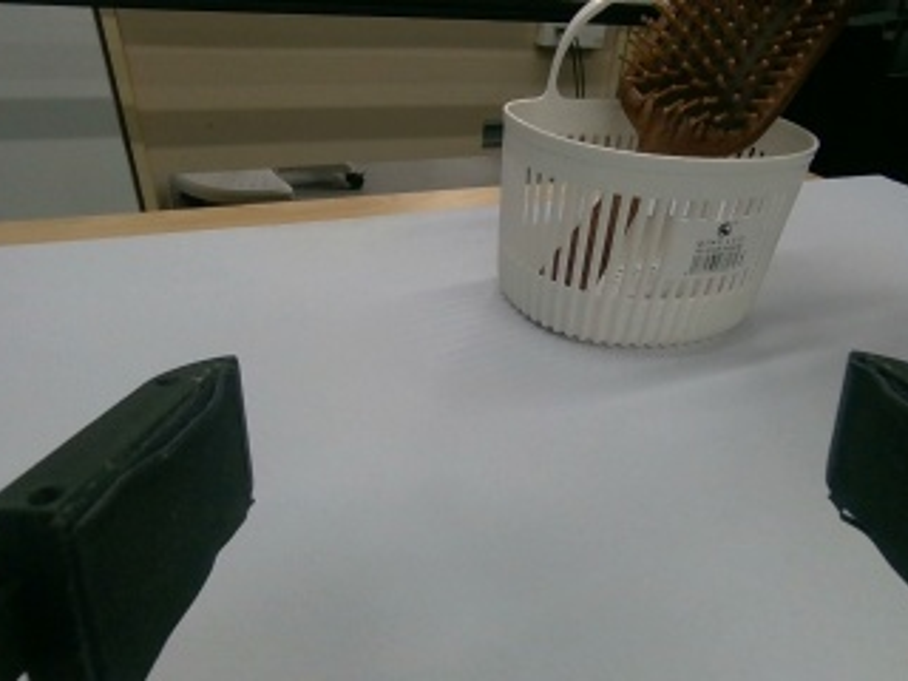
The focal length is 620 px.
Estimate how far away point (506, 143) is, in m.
0.31
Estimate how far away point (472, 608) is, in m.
0.19
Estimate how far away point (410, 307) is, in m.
0.34
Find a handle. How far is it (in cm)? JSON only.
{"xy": [563, 49], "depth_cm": 32.6}
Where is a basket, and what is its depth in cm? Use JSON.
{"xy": [639, 234], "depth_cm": 27.8}
